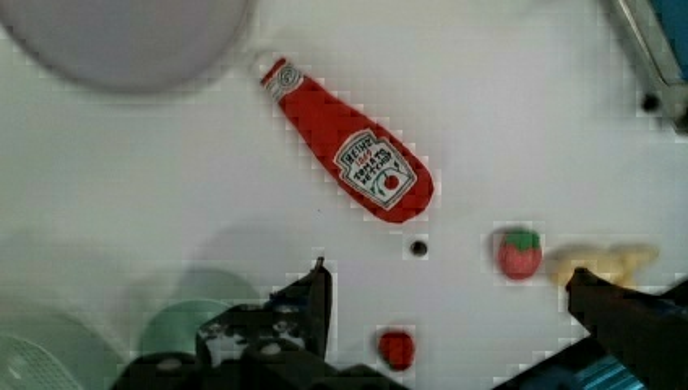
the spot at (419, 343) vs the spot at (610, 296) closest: The spot at (610, 296).
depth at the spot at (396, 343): 44 centimetres.
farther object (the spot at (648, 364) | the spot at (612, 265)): The spot at (612, 265).
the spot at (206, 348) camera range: 11 centimetres.
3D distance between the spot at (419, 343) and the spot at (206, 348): 37 centimetres.
